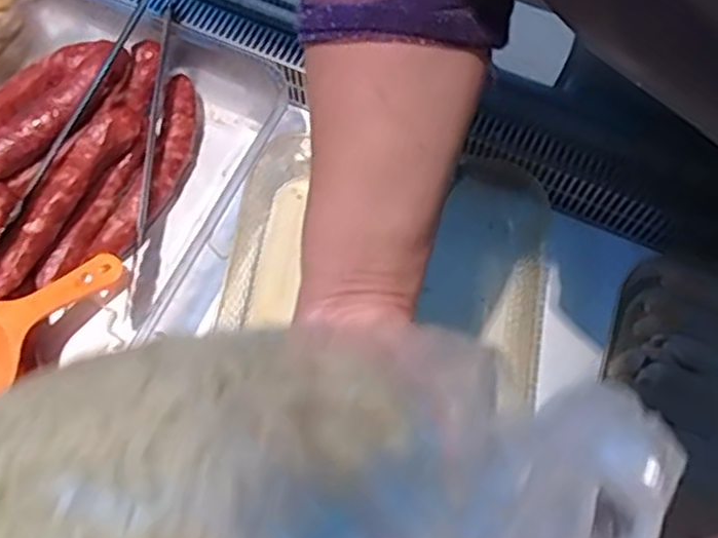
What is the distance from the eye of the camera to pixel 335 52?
36.3 cm

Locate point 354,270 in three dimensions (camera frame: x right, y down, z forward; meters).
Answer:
(-0.003, 0.001, 0.389)

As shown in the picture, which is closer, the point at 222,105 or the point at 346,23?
the point at 346,23

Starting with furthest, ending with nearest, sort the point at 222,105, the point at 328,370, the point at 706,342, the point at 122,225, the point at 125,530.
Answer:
1. the point at 222,105
2. the point at 122,225
3. the point at 706,342
4. the point at 328,370
5. the point at 125,530

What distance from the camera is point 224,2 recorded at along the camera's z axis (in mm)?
654

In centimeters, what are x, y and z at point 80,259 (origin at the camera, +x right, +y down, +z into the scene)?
(-24.1, -0.8, 61.5)

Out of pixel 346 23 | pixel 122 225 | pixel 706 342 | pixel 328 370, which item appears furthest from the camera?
pixel 122 225

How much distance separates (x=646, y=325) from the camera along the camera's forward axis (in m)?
0.590

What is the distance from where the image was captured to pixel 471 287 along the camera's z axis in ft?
2.065

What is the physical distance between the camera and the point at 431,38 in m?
0.357

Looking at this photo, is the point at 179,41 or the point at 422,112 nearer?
the point at 422,112

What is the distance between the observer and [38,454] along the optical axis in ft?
0.691

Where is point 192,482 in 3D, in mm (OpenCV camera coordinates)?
(-46, 59, 201)

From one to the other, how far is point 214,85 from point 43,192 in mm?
197

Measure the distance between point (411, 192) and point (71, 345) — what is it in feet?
1.205

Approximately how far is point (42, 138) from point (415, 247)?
404 millimetres

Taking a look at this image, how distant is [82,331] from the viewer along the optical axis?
0.613 metres

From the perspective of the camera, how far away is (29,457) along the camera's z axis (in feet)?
0.690

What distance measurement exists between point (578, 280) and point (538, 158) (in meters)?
0.109

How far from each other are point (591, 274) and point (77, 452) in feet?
1.615

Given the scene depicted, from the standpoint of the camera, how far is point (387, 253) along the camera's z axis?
0.387 m

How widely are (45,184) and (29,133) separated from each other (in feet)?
0.209

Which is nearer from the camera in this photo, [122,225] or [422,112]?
[422,112]
